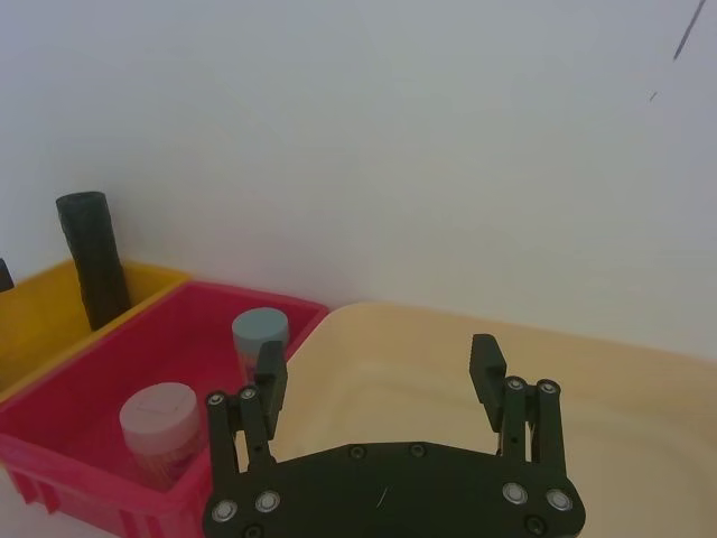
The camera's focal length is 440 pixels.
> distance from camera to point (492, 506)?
It's 10.0 centimeters away.
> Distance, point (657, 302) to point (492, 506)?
Roughly 31.8 centimeters.
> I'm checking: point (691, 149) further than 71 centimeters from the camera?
No.
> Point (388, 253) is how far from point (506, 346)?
That's roughly 13.8 centimeters.
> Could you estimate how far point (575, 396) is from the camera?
I'd say 39.0 centimeters.
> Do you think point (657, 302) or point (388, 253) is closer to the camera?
Point (657, 302), by the look of it.
